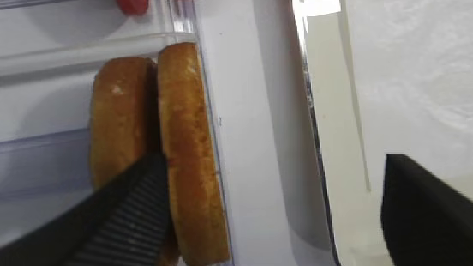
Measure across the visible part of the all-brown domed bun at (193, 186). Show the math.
Real span: about 8.6 cm
Endpoints: (171, 47), (206, 265)
Apparent span = sqrt((206 - 171)^2 + (265 - 47)^2) = 221 px
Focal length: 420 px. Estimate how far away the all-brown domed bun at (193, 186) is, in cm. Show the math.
Distance from the camera = focal length * real span / apparent span = 420 * 8.6 / 221 = 16.3 cm
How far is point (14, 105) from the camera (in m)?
0.238
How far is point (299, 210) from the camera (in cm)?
25.7
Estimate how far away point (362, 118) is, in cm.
25.7
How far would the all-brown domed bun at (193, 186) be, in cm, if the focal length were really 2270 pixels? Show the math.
Distance from the camera = focal length * real span / apparent span = 2270 * 8.6 / 221 = 88.3 cm
